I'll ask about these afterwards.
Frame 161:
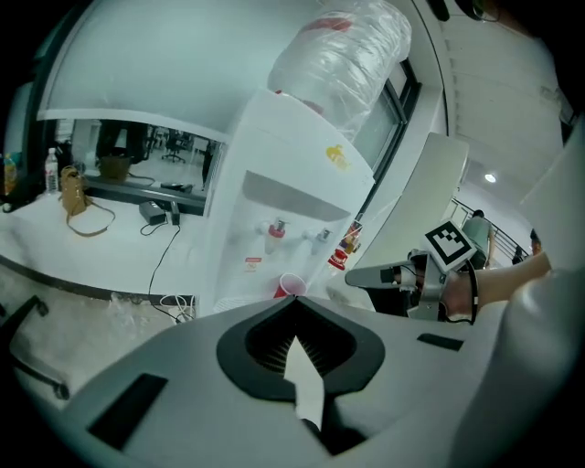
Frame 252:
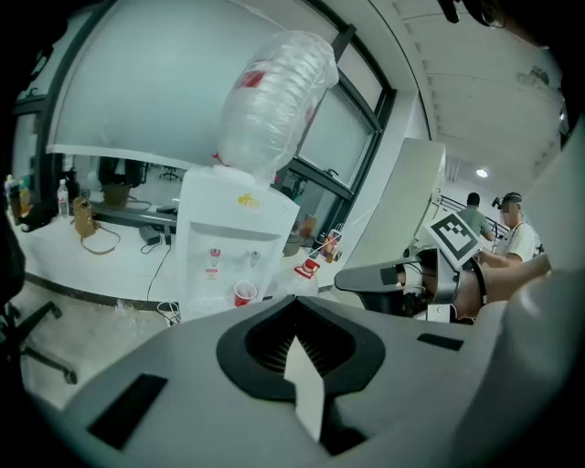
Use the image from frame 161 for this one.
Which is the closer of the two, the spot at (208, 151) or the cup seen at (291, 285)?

cup seen at (291, 285)

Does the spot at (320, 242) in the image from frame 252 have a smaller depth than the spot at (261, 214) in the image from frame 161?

nope

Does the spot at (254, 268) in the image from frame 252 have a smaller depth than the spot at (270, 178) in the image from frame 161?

nope

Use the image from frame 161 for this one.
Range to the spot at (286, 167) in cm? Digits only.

17.0

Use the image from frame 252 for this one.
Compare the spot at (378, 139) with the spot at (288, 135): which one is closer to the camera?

spot at (288, 135)

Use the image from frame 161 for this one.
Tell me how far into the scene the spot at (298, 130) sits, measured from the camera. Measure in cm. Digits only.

14.9

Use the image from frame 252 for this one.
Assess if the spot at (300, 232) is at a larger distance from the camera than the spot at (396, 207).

yep

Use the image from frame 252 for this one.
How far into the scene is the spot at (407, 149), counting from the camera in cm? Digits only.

101.8

